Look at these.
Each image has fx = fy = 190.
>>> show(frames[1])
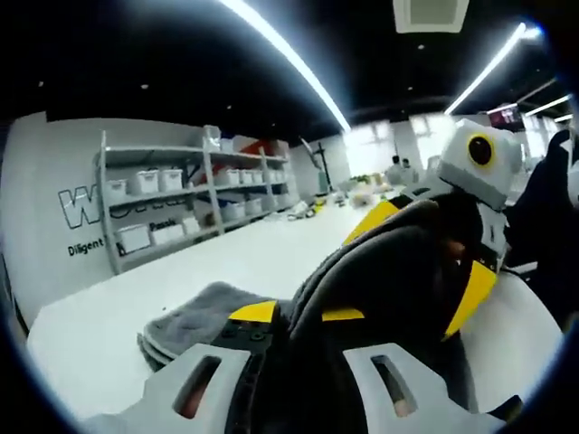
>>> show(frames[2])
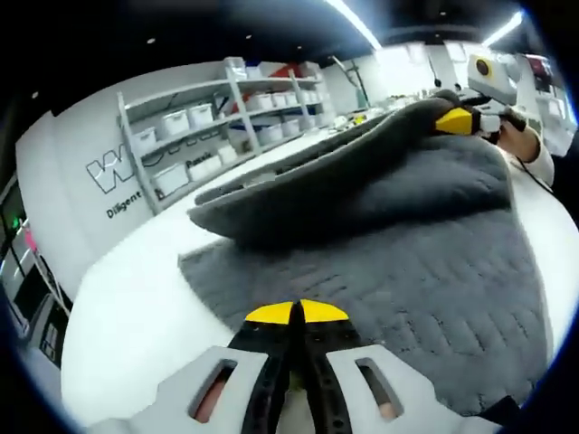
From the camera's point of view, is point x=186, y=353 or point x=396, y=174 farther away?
Point x=396, y=174 sits farther back.
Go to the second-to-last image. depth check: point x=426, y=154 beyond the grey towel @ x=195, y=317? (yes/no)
yes
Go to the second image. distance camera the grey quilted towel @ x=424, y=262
0.11 m from the camera.
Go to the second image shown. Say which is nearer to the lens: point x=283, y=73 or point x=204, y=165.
I'd say point x=204, y=165.
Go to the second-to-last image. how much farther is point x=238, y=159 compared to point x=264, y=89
Approximately 0.59 m.
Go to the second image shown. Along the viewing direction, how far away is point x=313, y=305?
Around 0.10 m.
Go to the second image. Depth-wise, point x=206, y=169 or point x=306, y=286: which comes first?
That's point x=306, y=286.
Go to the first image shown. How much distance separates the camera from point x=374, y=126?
Roughly 5.26 m from the viewpoint.
